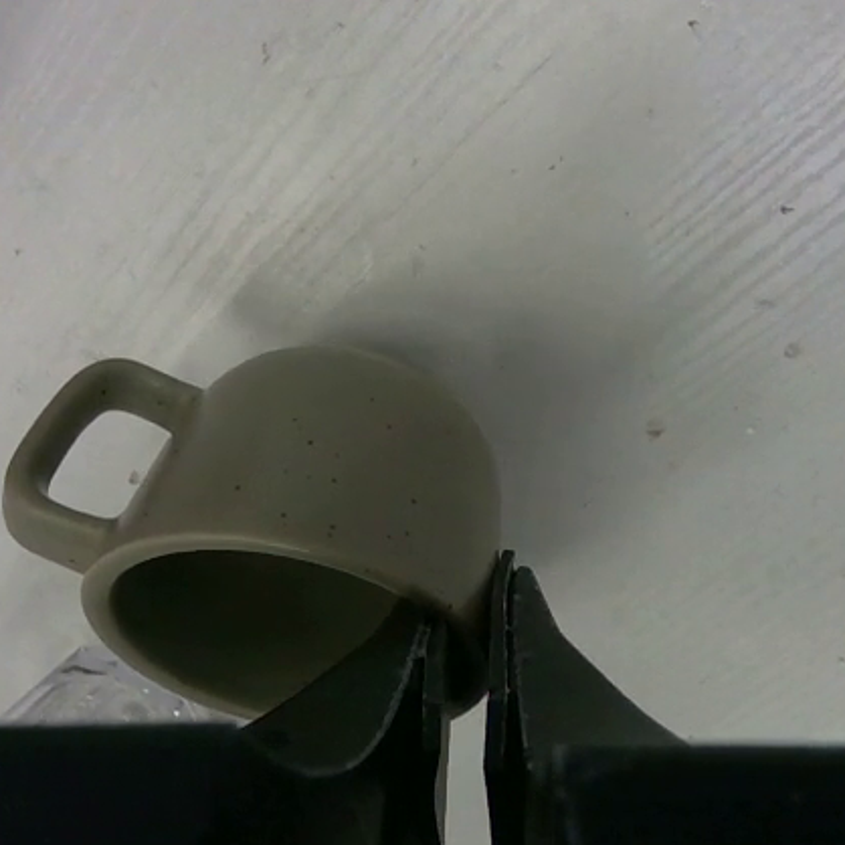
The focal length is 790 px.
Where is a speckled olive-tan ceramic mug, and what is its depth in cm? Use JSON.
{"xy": [302, 492], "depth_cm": 11.2}
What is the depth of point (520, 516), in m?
0.186
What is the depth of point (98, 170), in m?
0.156
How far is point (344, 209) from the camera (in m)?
0.156
